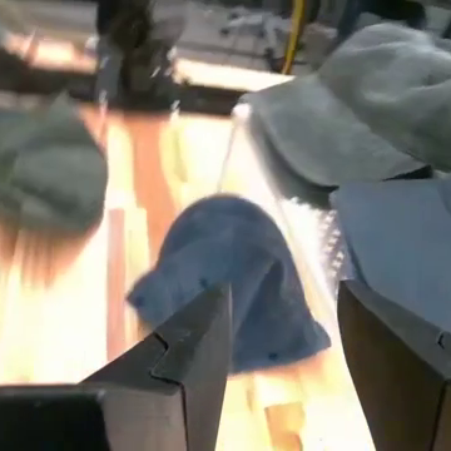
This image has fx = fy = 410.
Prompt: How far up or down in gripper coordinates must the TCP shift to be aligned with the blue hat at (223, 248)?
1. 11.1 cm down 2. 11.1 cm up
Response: 1.

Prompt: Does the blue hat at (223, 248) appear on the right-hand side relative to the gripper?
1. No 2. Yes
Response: 1.

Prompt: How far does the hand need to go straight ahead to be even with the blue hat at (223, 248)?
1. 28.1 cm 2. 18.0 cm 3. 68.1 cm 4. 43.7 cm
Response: 1.

